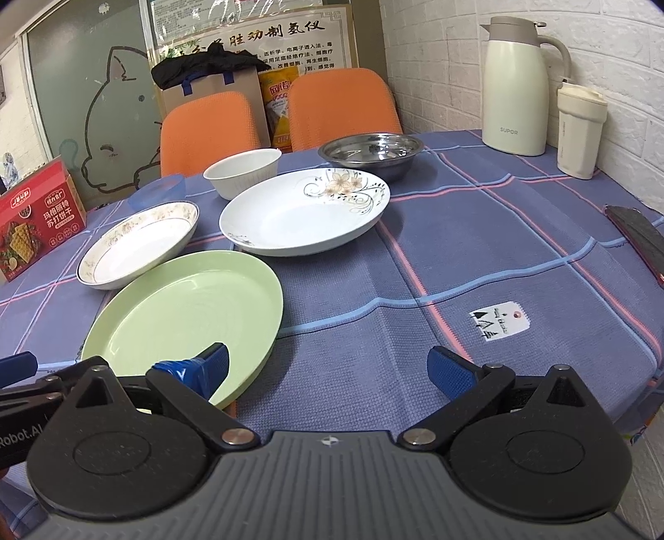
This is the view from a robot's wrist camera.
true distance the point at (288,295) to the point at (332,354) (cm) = 7.0
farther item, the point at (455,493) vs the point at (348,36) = point at (348,36)
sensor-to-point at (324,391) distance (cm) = 17.4
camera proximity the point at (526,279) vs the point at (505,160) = point at (526,279)
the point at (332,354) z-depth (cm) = 19.5
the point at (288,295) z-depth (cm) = 24.6
